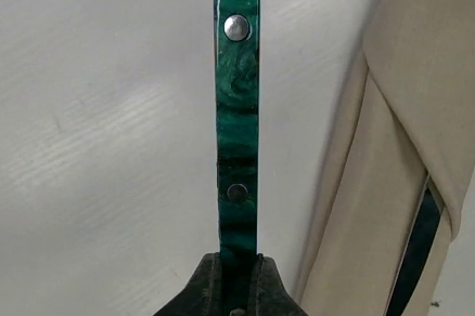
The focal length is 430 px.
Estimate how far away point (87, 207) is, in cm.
25.7
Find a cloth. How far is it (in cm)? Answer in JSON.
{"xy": [456, 12], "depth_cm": 22.3}
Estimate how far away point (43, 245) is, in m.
0.260
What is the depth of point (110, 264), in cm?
26.9
